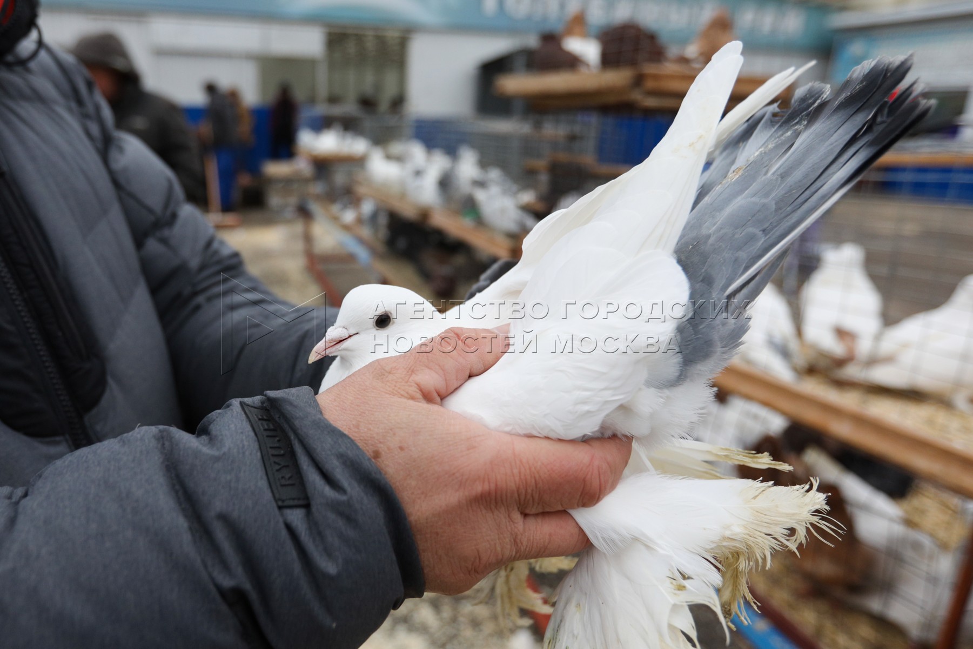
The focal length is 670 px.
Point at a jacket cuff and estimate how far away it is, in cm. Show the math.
Position in the image: (349, 490)
Edge pixels: (283, 391), (421, 595)
Size in pixels = √((421 − 283)² + (595 − 391)²) = 246 px
True size ≈ 11.5 cm
Depth = focal length × true size / size in pixels = 670 × 11.5 / 246 = 31.3 cm
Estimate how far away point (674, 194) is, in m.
0.40
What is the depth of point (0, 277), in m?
0.40
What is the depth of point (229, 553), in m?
0.28
